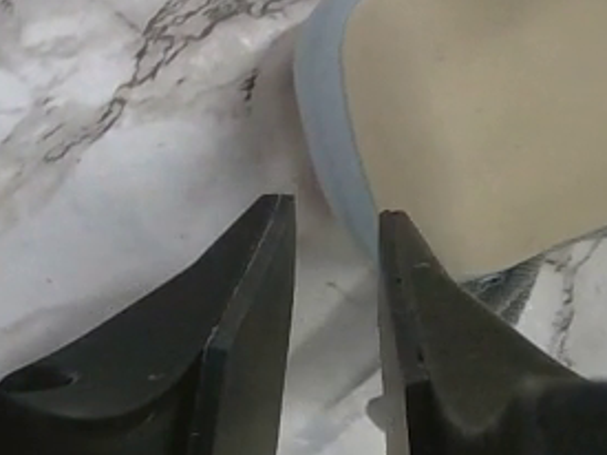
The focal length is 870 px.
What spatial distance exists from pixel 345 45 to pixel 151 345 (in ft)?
0.299

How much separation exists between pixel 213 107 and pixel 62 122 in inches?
1.31

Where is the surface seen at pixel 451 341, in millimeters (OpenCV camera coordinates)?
(15, 11, 88)

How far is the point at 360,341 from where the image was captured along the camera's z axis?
212mm

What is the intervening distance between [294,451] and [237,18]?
101 millimetres

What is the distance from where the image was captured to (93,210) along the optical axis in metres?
0.191

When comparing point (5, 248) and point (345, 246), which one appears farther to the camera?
point (345, 246)

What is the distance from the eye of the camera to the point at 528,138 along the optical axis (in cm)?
16.9

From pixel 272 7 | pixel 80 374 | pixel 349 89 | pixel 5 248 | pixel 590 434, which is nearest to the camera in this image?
pixel 590 434

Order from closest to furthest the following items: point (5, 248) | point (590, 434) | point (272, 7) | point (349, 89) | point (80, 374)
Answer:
point (590, 434), point (80, 374), point (349, 89), point (5, 248), point (272, 7)

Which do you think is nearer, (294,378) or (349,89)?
(349,89)

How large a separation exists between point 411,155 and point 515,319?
0.259 ft

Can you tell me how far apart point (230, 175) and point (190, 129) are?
14 millimetres

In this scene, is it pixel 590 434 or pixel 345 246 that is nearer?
pixel 590 434

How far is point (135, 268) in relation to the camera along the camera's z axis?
0.194 meters

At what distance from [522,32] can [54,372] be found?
122mm

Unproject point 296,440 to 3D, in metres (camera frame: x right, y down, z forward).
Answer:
(-0.001, 0.048, 0.206)

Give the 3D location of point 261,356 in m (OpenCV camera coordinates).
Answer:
(-0.004, 0.014, 0.097)

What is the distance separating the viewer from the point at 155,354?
85 mm

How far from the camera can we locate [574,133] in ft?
0.566

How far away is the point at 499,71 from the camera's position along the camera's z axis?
0.167 m

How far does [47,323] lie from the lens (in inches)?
7.41

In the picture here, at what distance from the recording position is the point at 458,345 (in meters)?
0.087
